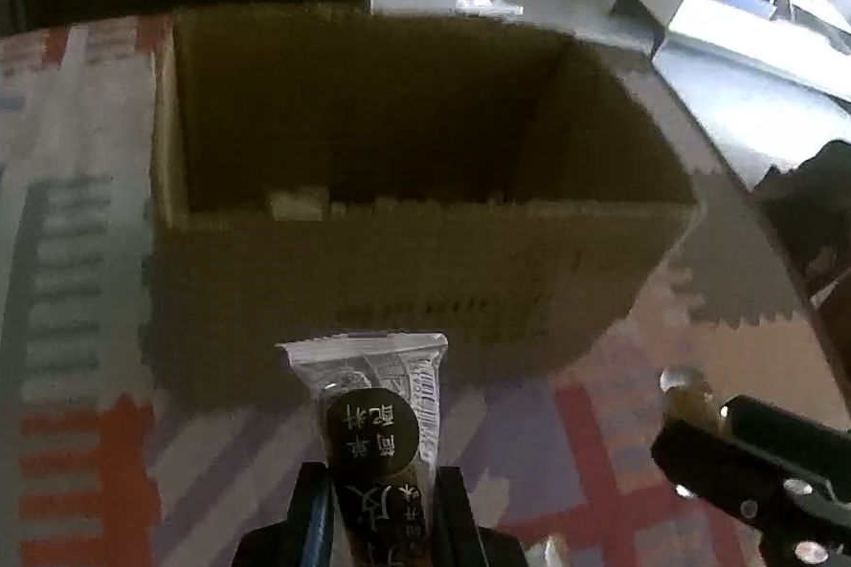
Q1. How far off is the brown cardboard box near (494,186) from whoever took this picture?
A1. About 400 mm

